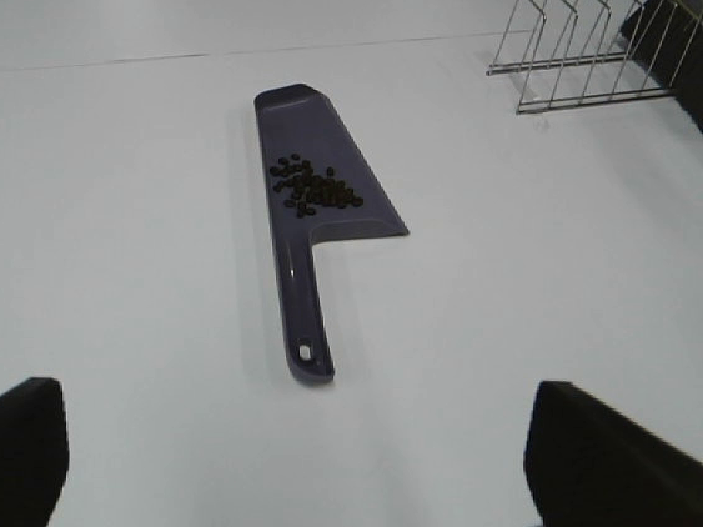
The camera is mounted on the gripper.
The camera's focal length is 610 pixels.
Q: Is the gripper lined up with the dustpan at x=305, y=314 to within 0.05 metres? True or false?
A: False
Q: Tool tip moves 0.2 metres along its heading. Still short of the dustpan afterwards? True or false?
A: True
